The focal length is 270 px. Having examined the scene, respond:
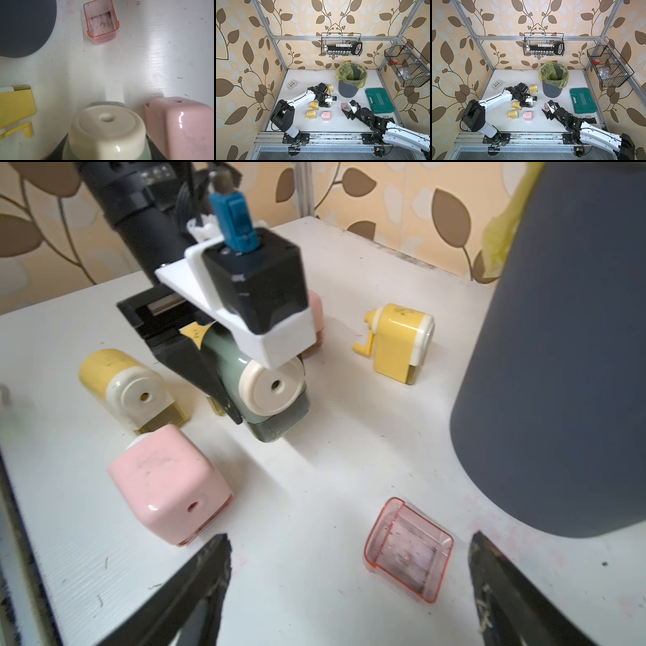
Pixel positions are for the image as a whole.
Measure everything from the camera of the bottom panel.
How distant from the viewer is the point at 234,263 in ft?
0.359

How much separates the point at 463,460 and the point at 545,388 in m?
0.133

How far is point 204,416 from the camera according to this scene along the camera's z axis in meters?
0.346

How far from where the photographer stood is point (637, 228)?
0.096 meters

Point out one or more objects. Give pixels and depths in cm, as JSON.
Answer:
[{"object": "desk", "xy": [333, 462], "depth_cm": 29.6}, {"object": "grey bin", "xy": [585, 350], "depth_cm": 13.0}, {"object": "pink translucent tray", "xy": [410, 549], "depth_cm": 23.9}, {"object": "pink sharpener", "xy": [165, 485], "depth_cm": 20.8}]

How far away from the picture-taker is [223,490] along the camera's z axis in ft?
0.774

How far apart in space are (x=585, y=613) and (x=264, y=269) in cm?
32.5

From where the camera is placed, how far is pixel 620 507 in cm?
17.4

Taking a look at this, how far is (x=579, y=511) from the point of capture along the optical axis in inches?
7.82

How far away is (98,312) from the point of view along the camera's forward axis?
0.497 meters

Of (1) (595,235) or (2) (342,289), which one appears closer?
(1) (595,235)

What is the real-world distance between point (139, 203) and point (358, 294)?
409 mm

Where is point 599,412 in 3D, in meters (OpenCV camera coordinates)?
(0.159, 0.005, 0.139)

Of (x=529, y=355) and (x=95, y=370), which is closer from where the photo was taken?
(x=529, y=355)

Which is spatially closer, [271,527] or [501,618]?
[501,618]

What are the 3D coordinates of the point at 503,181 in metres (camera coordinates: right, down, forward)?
(0.308, -0.353, 0.426)

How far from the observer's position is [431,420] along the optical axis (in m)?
0.324

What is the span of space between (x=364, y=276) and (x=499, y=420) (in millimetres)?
454
